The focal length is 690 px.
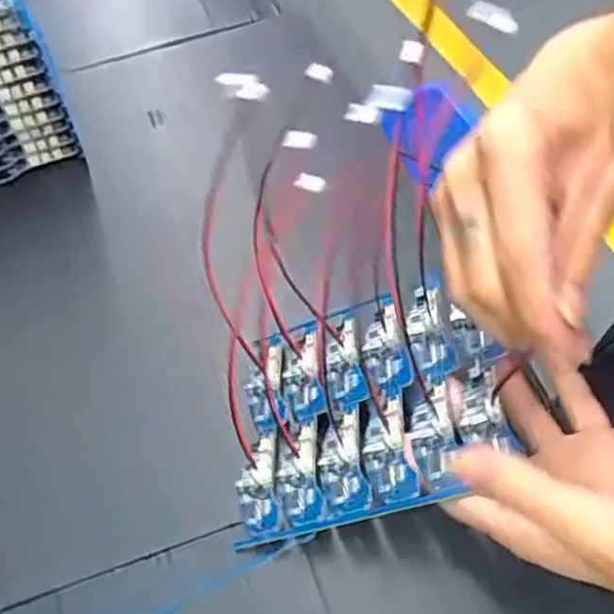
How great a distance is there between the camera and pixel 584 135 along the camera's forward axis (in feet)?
0.85

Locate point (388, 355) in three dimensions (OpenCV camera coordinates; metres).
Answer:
(0.045, 0.028, 0.373)

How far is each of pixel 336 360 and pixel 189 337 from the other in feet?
0.59

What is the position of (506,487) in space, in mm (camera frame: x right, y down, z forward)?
(75, 68, 244)

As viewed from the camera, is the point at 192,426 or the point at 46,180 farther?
the point at 46,180

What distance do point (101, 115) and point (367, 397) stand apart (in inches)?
15.01

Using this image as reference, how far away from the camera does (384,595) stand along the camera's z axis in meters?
0.33

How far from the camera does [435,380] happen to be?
13.64 inches

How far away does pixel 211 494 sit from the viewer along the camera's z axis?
48.3 centimetres

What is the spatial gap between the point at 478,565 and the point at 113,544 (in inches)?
9.85

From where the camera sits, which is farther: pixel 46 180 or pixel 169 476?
pixel 46 180

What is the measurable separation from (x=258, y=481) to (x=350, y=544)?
61 millimetres

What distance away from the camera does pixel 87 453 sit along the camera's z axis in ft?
1.59

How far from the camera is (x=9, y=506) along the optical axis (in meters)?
0.45

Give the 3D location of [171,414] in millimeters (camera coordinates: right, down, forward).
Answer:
(-98, 81, 511)

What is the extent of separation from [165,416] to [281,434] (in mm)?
153

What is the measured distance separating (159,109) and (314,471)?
1.279ft

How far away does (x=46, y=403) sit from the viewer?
0.49 metres

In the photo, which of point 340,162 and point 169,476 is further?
point 340,162

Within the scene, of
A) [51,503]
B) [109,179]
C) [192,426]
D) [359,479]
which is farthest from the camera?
[109,179]

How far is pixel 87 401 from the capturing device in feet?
1.64

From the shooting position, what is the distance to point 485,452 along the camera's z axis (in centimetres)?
24.6

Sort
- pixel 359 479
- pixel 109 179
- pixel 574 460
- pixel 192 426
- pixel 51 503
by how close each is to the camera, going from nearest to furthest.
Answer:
1. pixel 574 460
2. pixel 359 479
3. pixel 51 503
4. pixel 192 426
5. pixel 109 179
